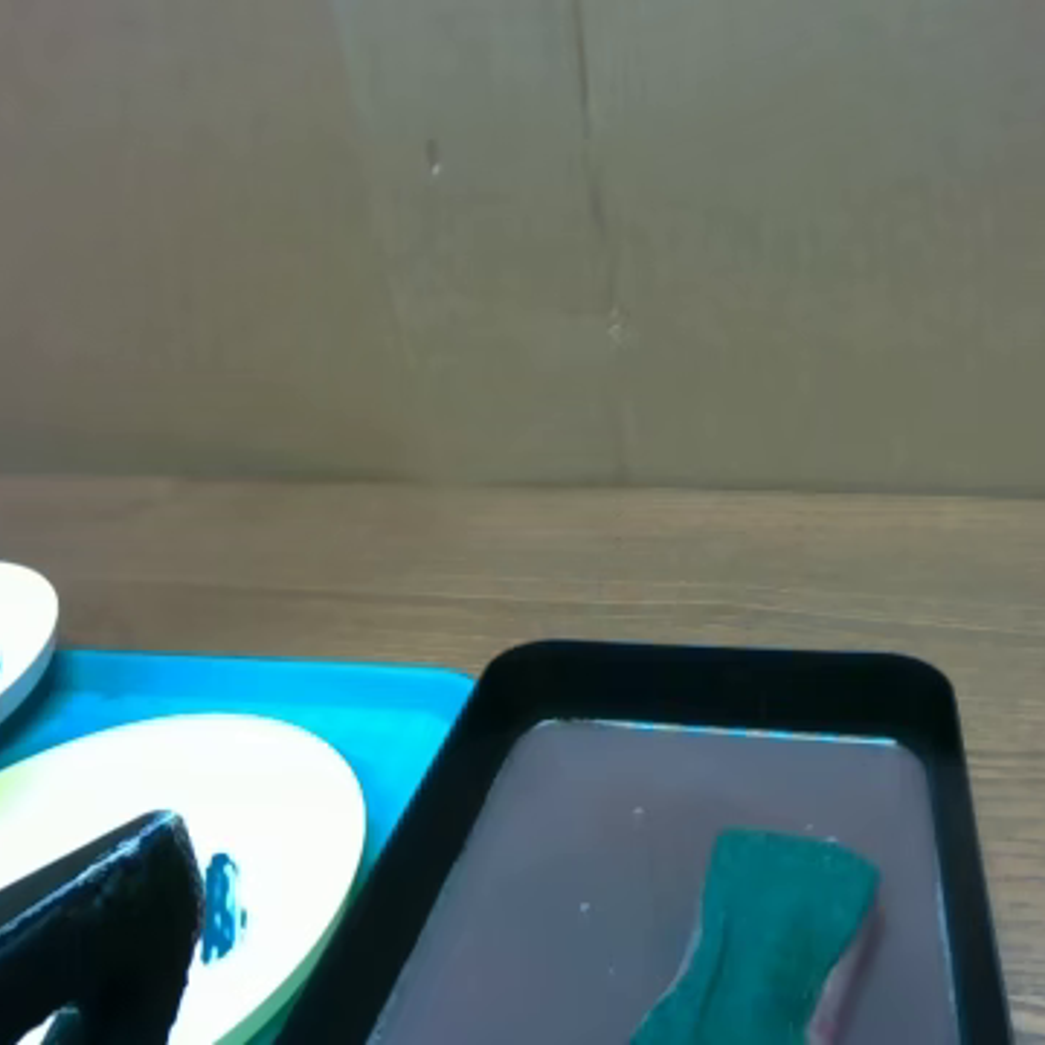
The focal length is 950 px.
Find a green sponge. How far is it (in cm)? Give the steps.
Location: (785, 910)
Edge pixels: (697, 931), (845, 981)
Size in the image = √((845 - 697)² + (981 - 931)²) = 156 px
Actual size ≈ 4.6 cm
Distance from the camera = focal length × actual size / size in the image = 950 × 4.6 / 156 = 28.0 cm
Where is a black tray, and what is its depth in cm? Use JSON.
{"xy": [625, 698], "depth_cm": 39.9}
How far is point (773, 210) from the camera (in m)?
0.544
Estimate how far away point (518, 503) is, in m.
0.638
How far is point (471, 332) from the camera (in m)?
0.626
